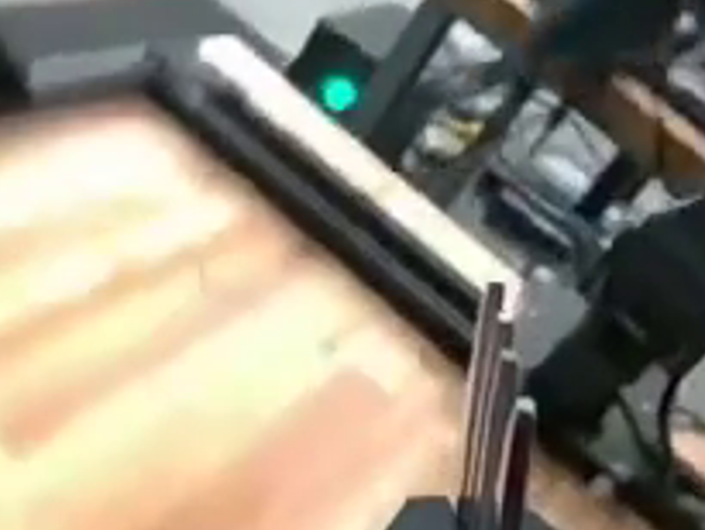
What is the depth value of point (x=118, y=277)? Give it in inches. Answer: Close to 25 in.
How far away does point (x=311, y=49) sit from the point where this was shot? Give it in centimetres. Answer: Depth: 246 cm.
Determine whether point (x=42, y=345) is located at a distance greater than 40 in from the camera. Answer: No
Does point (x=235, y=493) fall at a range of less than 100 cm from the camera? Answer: Yes
